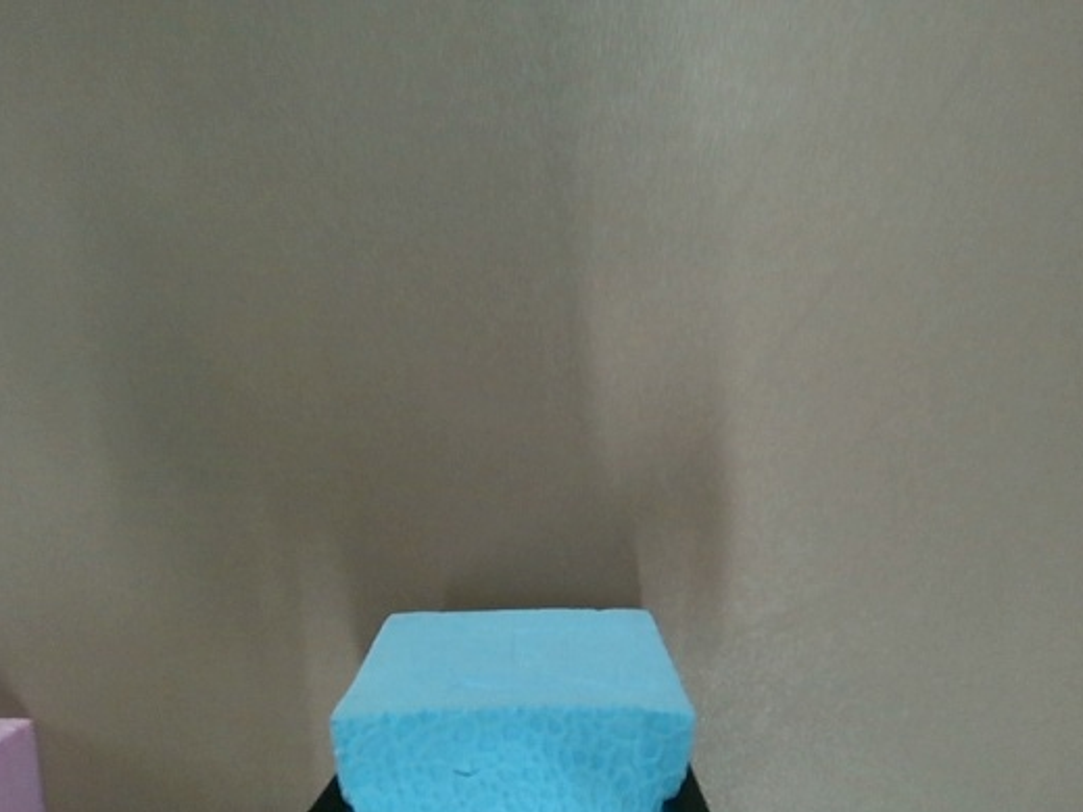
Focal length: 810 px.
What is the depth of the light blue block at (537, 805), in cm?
13.2
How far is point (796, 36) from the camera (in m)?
0.175
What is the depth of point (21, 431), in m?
0.191
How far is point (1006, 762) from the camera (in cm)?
19.7
